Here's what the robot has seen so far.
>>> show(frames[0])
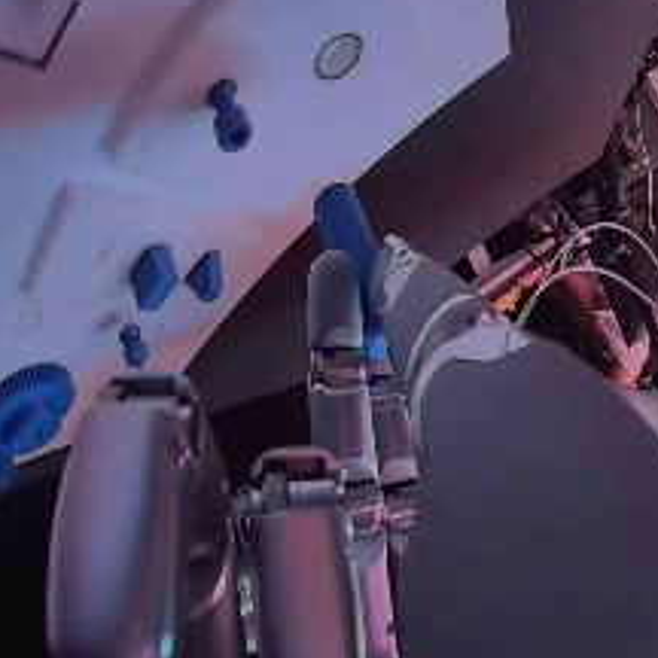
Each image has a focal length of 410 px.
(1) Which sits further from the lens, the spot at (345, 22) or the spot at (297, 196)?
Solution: Looks like the spot at (297, 196).
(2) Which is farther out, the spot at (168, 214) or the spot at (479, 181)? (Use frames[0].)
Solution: That would be the spot at (479, 181).
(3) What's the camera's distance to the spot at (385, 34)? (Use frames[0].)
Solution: I'd estimate 0.174 m.
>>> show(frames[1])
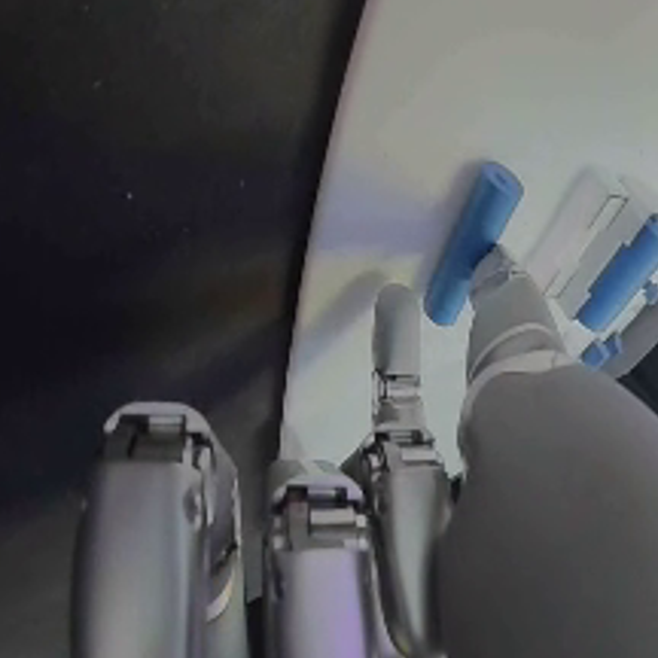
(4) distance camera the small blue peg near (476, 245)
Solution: It's about 0.126 m away.
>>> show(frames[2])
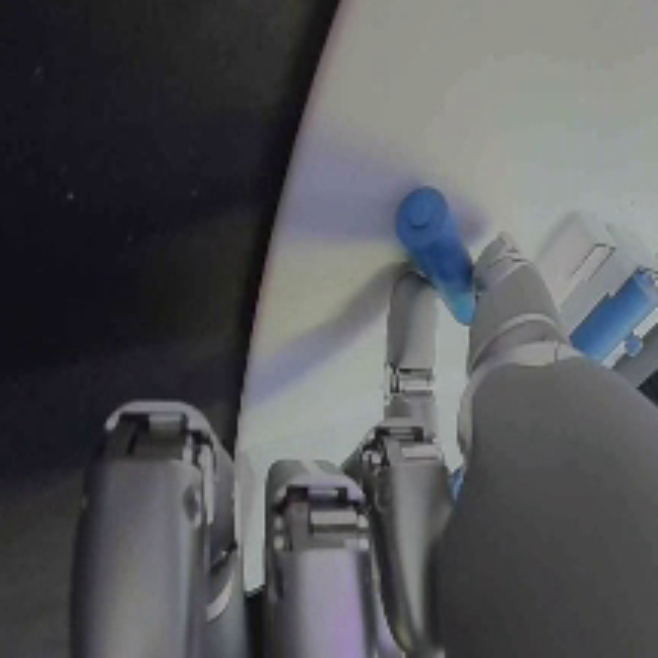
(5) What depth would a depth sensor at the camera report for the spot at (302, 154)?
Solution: It's 0.086 m away.
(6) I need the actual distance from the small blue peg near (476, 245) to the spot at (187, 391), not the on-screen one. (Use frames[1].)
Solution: Approximately 0.099 m.
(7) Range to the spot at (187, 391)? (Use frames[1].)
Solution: Roughly 0.130 m from the viewpoint.
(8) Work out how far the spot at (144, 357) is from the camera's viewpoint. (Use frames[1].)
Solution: It's roughly 0.114 m from the lens.
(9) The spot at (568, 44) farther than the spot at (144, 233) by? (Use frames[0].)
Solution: Something like 0.052 m.
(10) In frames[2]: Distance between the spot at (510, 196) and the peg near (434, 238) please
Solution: Looks like 0.036 m.
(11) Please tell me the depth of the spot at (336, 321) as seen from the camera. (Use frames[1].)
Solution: Approximately 0.141 m.
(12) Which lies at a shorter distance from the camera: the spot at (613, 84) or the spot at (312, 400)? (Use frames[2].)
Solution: The spot at (613, 84) is closer to the camera.
